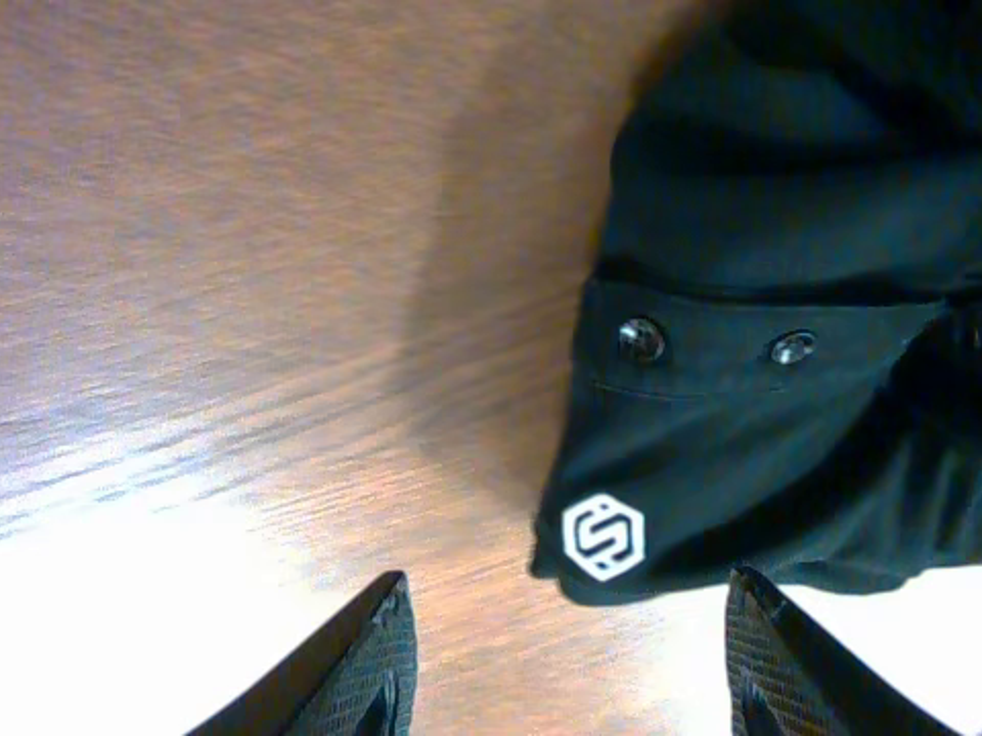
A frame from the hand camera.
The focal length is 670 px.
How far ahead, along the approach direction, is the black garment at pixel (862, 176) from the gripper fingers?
11.8 centimetres
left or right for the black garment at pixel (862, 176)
right
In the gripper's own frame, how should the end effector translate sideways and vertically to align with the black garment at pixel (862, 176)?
8.0 centimetres right; 4.0 centimetres up
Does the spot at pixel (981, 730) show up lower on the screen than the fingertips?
yes
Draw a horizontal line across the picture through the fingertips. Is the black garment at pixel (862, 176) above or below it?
above
